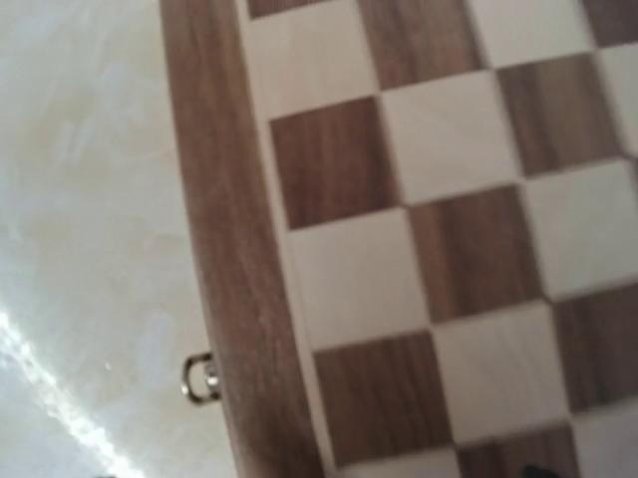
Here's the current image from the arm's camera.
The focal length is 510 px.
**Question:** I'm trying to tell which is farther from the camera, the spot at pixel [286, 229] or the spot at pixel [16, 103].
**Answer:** spot at pixel [16, 103]

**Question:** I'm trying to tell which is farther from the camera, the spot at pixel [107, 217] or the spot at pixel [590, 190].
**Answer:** spot at pixel [107, 217]

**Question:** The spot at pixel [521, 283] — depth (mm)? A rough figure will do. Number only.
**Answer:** 118

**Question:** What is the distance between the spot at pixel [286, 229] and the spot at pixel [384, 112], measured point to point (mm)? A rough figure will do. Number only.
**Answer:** 39

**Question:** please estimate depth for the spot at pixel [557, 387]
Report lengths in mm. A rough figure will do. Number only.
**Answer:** 115

